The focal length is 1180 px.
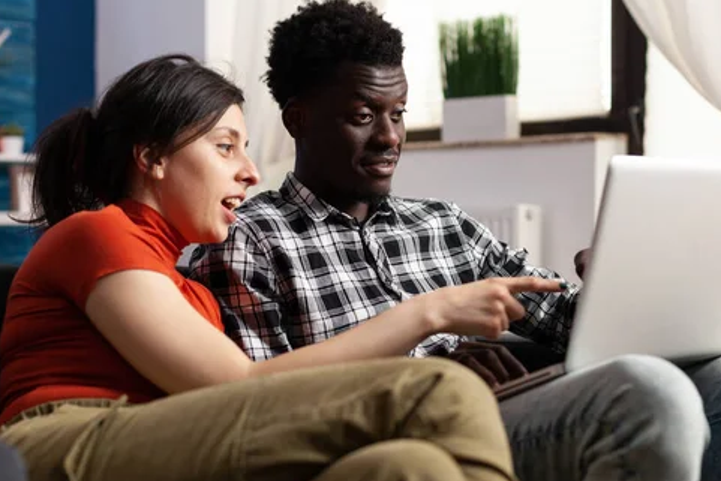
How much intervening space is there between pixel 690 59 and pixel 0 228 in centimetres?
253

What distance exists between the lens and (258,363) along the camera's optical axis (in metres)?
1.38

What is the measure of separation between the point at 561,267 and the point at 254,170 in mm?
1737

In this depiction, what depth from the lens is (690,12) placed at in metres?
2.72

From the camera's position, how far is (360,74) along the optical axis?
6.17 feet

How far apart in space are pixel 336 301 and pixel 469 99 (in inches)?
65.3

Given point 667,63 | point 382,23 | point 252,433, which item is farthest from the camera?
point 667,63

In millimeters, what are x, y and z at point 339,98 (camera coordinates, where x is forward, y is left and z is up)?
(1881, 33, 227)

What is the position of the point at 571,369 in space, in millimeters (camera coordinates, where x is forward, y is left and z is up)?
(1437, -260, -158)

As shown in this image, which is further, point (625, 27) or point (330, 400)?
point (625, 27)

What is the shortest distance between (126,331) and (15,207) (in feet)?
9.61

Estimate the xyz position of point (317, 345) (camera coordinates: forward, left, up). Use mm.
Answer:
(1405, 52, -125)

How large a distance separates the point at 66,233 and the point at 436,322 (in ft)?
1.47

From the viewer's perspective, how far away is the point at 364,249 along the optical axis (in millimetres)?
1860

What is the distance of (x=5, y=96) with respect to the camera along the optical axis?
4.22 meters

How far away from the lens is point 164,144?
1516mm

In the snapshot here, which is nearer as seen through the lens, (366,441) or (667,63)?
(366,441)

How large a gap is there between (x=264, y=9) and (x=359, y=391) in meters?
2.70

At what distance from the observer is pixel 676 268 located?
4.70ft

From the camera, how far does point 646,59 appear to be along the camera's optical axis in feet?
10.3

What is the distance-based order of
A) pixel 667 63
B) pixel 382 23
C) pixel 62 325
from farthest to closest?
pixel 667 63 → pixel 382 23 → pixel 62 325

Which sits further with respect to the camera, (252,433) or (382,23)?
(382,23)

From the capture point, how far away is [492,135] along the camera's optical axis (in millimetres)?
3277
